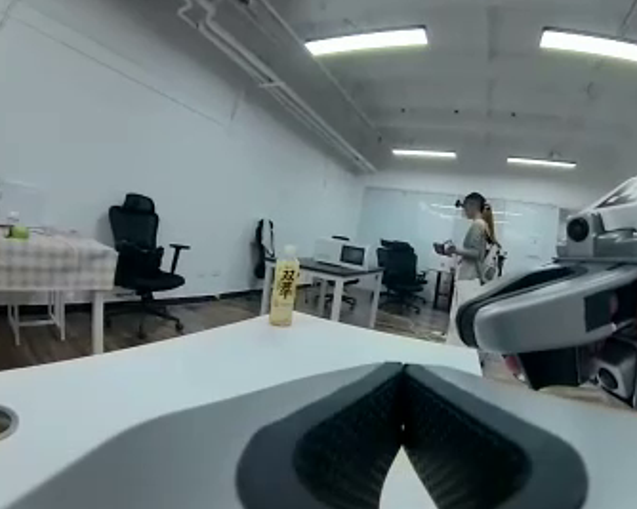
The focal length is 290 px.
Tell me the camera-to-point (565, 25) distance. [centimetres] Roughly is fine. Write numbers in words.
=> one hundred seventy-three centimetres
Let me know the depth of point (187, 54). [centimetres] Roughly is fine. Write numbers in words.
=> two hundred seventy centimetres
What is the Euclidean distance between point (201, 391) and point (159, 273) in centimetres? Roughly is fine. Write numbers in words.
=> two hundred forty-nine centimetres
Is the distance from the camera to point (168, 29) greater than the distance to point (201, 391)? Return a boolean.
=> true
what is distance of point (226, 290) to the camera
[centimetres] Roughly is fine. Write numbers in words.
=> three hundred ninety-five centimetres
